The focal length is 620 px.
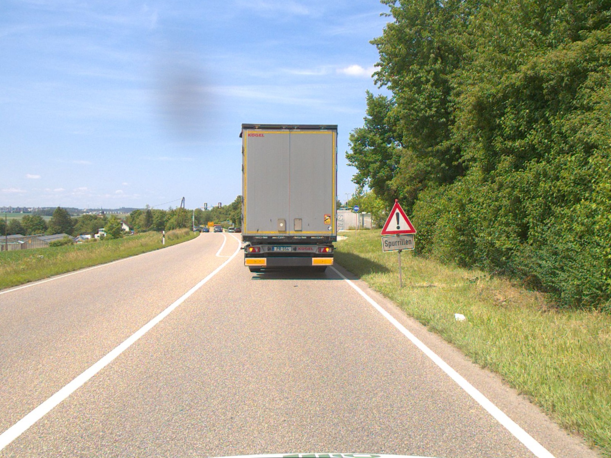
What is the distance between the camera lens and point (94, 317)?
9988 mm

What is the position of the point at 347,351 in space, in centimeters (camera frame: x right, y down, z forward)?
(49, 137, 728)

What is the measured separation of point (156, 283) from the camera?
51.3 ft

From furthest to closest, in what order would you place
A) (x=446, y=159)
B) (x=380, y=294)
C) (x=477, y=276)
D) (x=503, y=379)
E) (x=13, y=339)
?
(x=446, y=159)
(x=477, y=276)
(x=380, y=294)
(x=13, y=339)
(x=503, y=379)

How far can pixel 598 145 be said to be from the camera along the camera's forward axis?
931 cm

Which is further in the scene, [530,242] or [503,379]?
[530,242]

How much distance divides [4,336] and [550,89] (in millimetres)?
10589

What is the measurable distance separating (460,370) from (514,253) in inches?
342

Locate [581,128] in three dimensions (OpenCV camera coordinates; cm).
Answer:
(486, -169, 1090)

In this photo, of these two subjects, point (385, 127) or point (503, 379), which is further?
point (385, 127)

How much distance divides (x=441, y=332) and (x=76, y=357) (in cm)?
483

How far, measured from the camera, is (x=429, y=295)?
39.3 feet

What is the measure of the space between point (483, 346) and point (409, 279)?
842 cm

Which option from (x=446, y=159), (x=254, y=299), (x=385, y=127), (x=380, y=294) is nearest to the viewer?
(x=254, y=299)

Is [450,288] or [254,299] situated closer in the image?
[254,299]

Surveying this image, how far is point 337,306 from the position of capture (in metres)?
11.1

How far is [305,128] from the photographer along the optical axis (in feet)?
52.4

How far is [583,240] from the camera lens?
422 inches

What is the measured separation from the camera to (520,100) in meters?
14.2

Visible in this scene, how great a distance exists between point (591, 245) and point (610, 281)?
753mm

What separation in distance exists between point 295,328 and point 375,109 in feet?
122

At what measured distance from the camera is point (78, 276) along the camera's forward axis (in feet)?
61.6

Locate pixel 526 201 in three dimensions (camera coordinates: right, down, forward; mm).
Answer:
(4846, -582, 13558)
